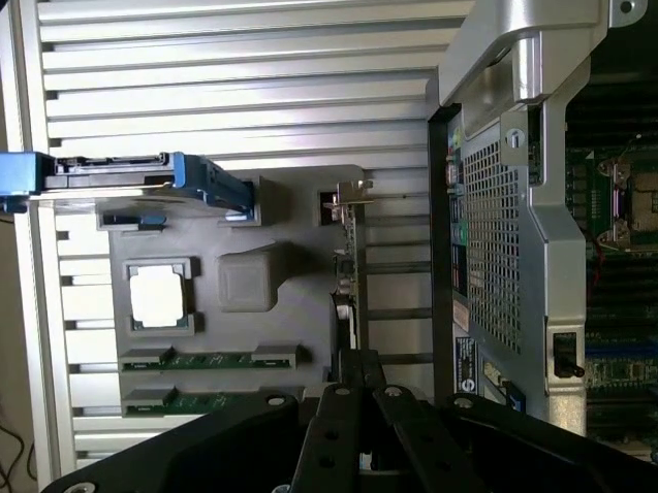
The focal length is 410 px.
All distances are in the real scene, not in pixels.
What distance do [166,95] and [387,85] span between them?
0.186 meters

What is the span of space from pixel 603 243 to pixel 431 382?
17.6cm

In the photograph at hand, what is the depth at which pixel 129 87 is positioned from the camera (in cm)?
34.3

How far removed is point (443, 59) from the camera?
264 millimetres

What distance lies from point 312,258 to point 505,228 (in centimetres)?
16.8

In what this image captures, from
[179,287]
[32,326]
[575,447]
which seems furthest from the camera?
[32,326]

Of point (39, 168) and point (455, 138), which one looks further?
point (455, 138)

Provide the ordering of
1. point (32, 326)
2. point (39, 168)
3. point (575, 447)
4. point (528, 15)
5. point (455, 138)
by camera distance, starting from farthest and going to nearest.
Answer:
point (32, 326) → point (455, 138) → point (39, 168) → point (528, 15) → point (575, 447)

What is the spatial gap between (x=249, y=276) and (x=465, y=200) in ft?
0.531

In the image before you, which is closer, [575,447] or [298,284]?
[575,447]

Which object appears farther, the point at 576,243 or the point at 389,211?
the point at 389,211

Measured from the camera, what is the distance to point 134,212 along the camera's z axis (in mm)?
291

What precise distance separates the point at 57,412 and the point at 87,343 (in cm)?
7.1

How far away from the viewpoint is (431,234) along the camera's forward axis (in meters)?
0.323

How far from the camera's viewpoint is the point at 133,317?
1.098ft

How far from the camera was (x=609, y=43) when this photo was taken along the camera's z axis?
0.240 m

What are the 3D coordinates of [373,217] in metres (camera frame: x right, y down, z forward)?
(0.037, -0.025, 0.343)

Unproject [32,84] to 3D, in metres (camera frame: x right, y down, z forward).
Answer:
(-0.253, -0.139, 0.343)

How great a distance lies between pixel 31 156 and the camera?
0.184m

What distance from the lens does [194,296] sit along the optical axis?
0.346 m

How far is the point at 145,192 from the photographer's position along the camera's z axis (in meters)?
0.193

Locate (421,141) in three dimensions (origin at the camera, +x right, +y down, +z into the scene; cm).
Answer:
(7.7, -8.7, 33.7)

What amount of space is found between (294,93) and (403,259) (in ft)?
0.545
